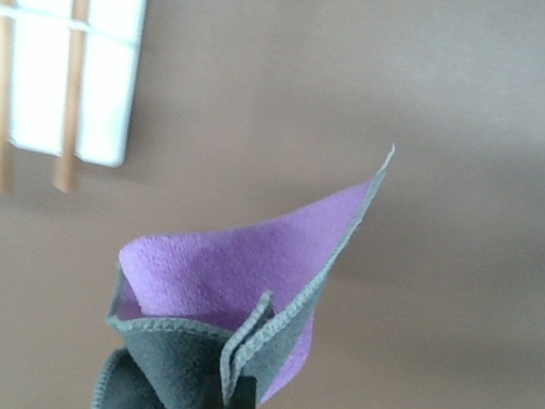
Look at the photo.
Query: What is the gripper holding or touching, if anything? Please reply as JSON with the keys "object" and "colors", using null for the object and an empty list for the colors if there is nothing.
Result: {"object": "cloth", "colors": ["purple", "grey"]}
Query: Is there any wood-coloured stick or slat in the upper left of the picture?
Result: Yes, two of them.
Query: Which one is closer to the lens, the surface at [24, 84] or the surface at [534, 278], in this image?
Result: surface at [24, 84]
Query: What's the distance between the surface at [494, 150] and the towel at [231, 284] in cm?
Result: 37.8
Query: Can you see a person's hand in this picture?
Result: No, none is visible.
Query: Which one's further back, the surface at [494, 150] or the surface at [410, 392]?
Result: surface at [410, 392]
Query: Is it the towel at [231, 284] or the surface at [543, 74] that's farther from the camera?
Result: surface at [543, 74]
